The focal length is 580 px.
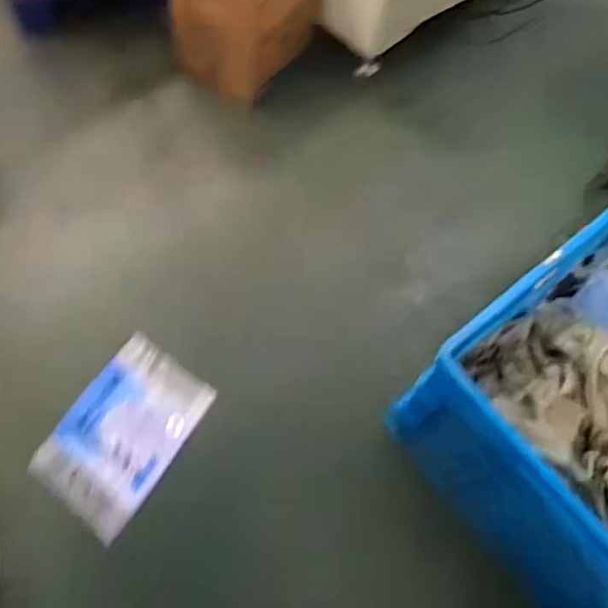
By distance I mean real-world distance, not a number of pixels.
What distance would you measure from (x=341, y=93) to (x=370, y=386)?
3.361 feet

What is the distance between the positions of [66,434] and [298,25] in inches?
53.71

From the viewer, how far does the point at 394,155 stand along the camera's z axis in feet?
6.704

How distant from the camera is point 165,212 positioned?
72.15 inches

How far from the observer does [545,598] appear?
52.00 inches

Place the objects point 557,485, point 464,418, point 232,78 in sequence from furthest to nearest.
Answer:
point 232,78 → point 464,418 → point 557,485

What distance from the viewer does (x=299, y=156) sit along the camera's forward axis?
2031mm

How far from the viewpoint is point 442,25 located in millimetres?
2109

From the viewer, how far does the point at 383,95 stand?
2052 millimetres

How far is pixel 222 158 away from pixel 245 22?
0.454 meters

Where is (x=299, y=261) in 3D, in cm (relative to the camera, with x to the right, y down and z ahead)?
(-2.5, -15.8, 208.1)

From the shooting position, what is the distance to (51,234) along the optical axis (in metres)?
1.647

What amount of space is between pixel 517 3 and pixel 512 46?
210 mm

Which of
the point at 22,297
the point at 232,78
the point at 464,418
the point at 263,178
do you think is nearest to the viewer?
the point at 464,418

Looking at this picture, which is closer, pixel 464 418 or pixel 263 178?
pixel 464 418

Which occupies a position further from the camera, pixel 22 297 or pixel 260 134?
pixel 260 134

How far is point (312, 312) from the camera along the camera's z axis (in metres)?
2.085

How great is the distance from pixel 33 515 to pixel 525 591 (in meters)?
1.053

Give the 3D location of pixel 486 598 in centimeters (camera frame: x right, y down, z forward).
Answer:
(37.4, 61.9, 144.5)

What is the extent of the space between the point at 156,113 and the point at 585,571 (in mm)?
1511

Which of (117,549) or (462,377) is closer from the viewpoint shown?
(462,377)

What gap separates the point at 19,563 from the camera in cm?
129.2

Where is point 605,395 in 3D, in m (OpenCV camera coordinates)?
(0.533, 0.151, 1.190)
